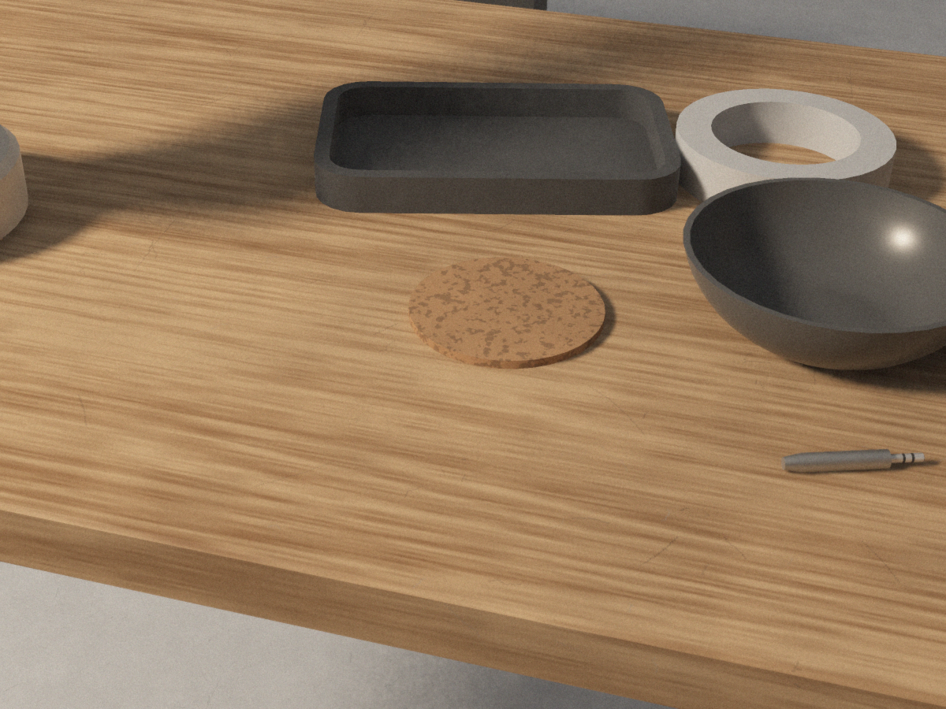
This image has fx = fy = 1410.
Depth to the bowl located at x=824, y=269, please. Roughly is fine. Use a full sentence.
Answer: In this image, the depth of the bowl located at x=824, y=269 is roughly 642 millimeters.
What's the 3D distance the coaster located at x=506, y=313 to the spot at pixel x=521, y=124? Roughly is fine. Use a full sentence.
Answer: The coaster located at x=506, y=313 and the spot at pixel x=521, y=124 are 198 millimeters apart.
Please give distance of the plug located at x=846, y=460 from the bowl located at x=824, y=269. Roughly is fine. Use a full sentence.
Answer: The estimated distance from the bowl located at x=824, y=269 to the plug located at x=846, y=460 is 141 millimeters.
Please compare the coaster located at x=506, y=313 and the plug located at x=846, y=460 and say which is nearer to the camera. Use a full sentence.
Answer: Of the coaster located at x=506, y=313 and the plug located at x=846, y=460, the lower depth value goes to the plug.
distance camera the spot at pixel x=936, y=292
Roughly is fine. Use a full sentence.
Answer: The camera is separated from the spot at pixel x=936, y=292 by 613 millimeters.
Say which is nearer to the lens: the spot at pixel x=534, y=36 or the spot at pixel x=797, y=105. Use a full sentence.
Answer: In this photo, of the spot at pixel x=534, y=36 and the spot at pixel x=797, y=105, the one closer to the camera is the spot at pixel x=797, y=105.
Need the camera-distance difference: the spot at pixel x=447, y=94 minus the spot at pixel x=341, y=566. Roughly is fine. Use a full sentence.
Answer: With the spot at pixel x=341, y=566 set to zero depth, the spot at pixel x=447, y=94 sits at 296 millimeters.
